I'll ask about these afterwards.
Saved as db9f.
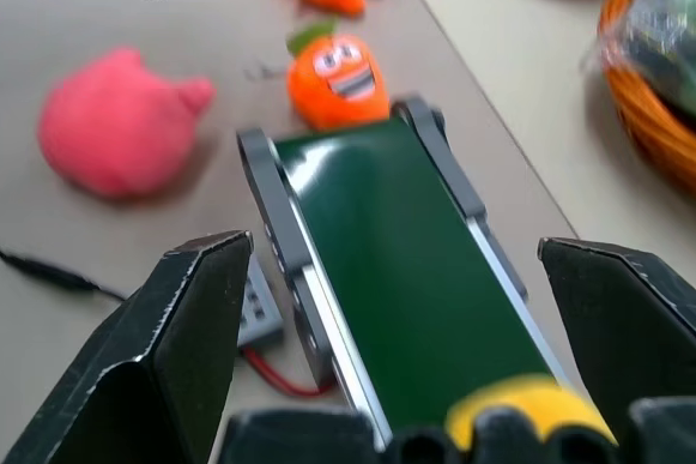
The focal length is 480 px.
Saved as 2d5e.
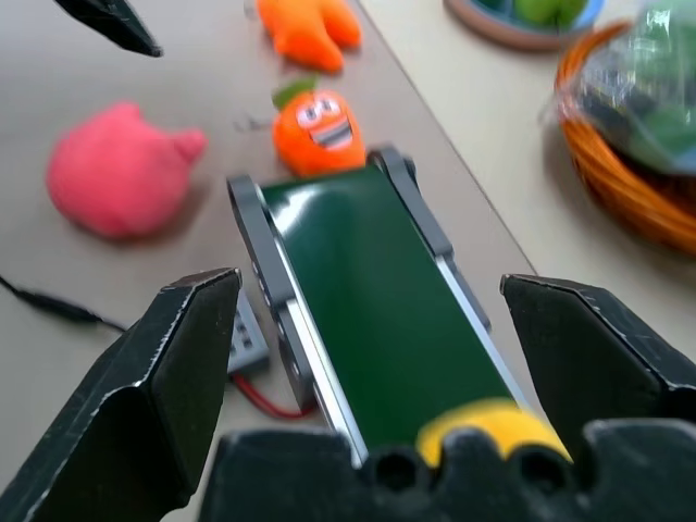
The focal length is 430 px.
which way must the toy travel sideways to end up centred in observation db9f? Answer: Right
